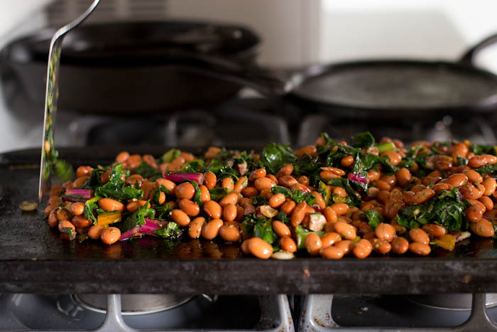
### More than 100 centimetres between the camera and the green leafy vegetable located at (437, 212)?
Nope

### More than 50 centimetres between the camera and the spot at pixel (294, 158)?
Yep

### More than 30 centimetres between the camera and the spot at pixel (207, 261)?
Yep

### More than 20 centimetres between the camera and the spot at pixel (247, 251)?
Yep

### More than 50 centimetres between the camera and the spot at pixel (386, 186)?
Yep

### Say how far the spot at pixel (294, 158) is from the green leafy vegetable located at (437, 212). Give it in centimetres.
12.6 centimetres

